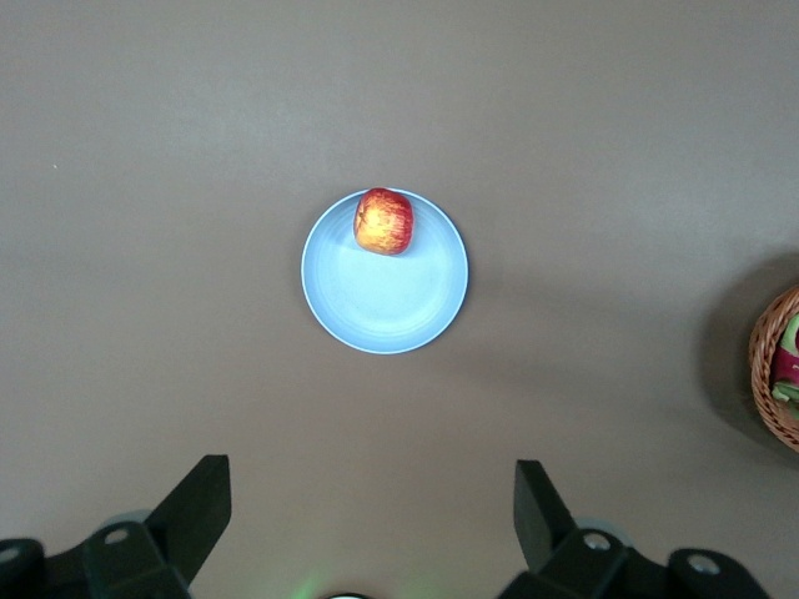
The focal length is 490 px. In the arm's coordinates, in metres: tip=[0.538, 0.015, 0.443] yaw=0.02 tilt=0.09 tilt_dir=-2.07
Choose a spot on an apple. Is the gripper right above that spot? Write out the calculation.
Apple: pixel (385, 222)
Where the gripper would land: (410, 296)
Error right in the picture ≈ -0.024 m
Error up in the picture ≈ 0.092 m
Picture right, in the arm's axes = (cos(yaw), sin(yaw)) = (cos(0.02), sin(0.02)) = (1.000, 0.020)
Picture up, in the arm's axes = (-sin(yaw), cos(yaw)) = (-0.020, 1.000)
Move = error right * picture right + error up * picture up = -0.024 * (1.000, 0.020) + 0.092 * (-0.020, 1.000) = (-0.026, 0.092) m
New position = tip + move = (0.538, 0.015) + (-0.026, 0.092) = (0.512, 0.107) m
Length of the move = sqrt((-0.026)^2 + 0.092^2) = 0.096 m
Lined up (within 0.02 m)? 0.096 >= 0.02, so no
